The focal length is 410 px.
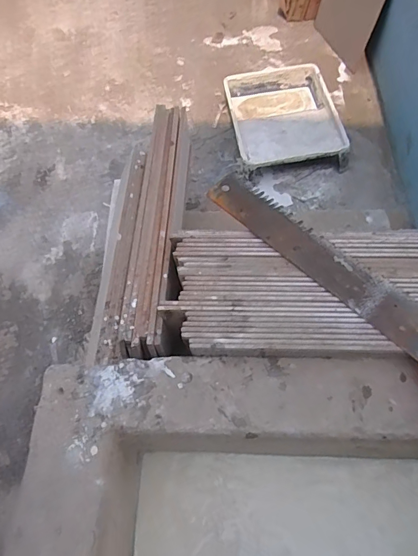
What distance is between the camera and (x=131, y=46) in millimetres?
1376

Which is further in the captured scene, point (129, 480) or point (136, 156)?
point (136, 156)

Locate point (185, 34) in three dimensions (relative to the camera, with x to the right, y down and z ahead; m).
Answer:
(-0.082, -0.850, 1.438)

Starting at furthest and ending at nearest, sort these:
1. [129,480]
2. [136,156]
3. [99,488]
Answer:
[136,156]
[129,480]
[99,488]

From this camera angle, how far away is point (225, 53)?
1373 millimetres

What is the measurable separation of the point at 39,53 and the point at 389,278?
55.21 inches

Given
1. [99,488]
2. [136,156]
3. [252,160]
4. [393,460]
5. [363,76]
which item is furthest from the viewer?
[363,76]

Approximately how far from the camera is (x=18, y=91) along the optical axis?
1.319 metres

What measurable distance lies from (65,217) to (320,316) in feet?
2.493

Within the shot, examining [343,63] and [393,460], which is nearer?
[393,460]

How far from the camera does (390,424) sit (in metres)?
0.514

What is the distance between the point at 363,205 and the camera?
1.055m

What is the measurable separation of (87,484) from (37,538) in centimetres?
7.6

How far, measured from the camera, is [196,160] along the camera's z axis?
3.801 feet

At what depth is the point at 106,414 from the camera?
0.546 m

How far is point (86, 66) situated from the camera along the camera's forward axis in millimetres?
1374

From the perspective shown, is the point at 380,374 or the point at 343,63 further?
the point at 343,63

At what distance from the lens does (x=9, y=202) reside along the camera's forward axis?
1107 millimetres

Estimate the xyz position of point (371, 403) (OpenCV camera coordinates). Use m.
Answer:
(0.208, 0.162, 0.528)

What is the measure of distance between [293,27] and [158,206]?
1084 millimetres

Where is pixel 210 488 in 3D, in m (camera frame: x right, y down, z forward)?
(0.003, 0.352, 0.688)

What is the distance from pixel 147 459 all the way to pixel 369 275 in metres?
0.482

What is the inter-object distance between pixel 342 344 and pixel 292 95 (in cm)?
94.4
